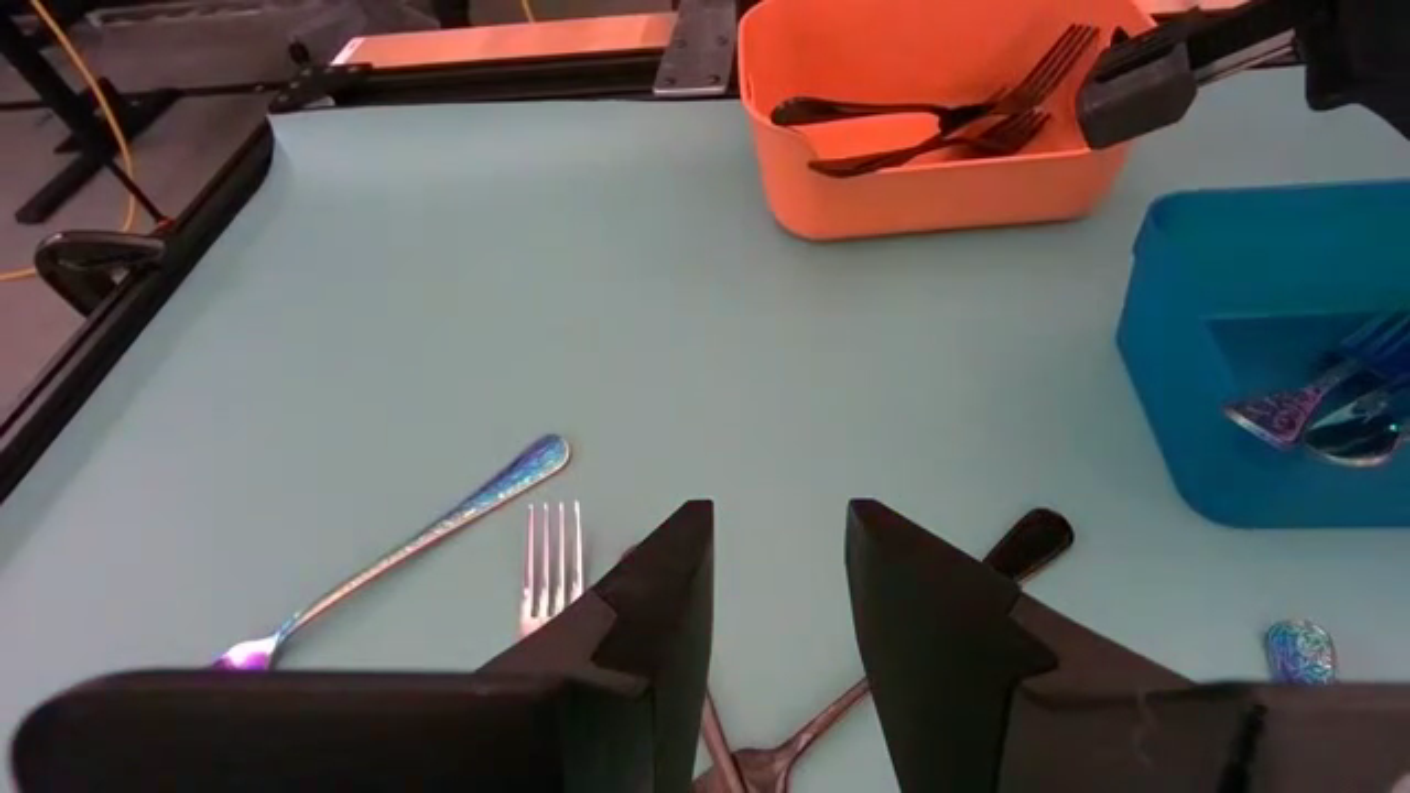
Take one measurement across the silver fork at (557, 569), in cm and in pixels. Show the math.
Actual size ≈ 2.4 cm
Opposite edges: (525, 569), (582, 569)
Apparent size = 582 - 525 = 57 px
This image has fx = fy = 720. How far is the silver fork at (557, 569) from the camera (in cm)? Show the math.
Depth = focal length · actual size / apparent size = 720 · 2.4 / 57 = 30.3 cm
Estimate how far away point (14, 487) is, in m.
0.343
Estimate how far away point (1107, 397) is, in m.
0.308
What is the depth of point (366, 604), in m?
0.285
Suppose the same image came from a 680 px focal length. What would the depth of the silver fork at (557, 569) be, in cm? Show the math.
Depth = focal length · actual size / apparent size = 680 · 2.4 / 57 = 28.6 cm
